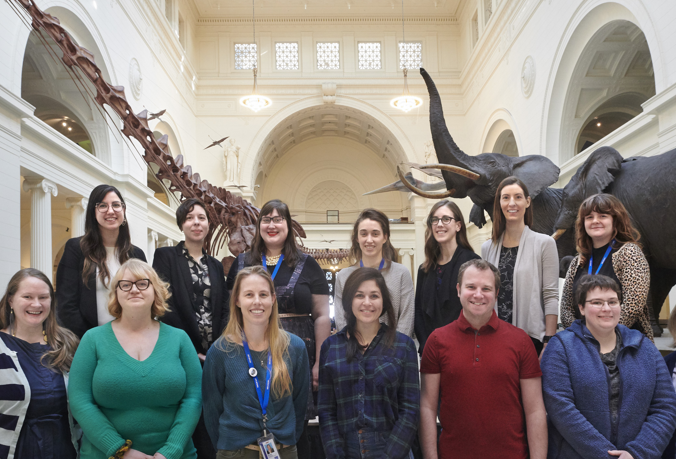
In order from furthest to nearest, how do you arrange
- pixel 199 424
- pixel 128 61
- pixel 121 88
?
pixel 128 61
pixel 121 88
pixel 199 424

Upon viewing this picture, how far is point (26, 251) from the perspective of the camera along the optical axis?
66.9 ft

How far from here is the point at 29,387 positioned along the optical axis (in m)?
2.67

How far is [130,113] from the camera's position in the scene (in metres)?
7.05

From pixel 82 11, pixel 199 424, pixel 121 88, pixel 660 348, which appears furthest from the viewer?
pixel 82 11

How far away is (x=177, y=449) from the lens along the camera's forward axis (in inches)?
101

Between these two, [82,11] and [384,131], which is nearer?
[82,11]

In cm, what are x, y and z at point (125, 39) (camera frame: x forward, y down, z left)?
(1741, -576, 644)

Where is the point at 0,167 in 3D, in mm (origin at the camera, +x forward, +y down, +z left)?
(10827, -1162, 6349)

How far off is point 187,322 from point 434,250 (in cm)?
160

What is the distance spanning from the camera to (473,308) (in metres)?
2.55

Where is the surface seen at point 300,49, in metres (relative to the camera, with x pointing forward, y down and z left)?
(26.20, -8.29, 1.71)

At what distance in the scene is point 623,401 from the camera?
97.4 inches

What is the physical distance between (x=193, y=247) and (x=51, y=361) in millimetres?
1189

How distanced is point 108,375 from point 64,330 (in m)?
0.54

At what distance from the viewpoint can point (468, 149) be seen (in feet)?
82.0

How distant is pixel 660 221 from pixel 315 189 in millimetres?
27906

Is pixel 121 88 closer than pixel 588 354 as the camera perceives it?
No

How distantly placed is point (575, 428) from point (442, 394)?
597 mm

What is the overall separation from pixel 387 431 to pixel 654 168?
14.3 feet

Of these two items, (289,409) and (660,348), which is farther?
(660,348)

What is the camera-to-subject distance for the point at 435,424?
263cm

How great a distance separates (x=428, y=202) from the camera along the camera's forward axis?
26028 mm
